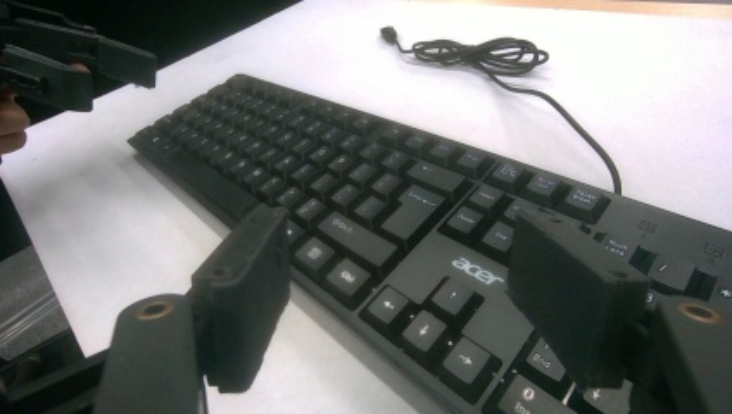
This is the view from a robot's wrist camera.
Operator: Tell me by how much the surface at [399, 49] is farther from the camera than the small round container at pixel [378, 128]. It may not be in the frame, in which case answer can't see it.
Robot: can't see it
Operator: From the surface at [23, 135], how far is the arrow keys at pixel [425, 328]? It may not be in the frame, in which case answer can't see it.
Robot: 0.321 metres
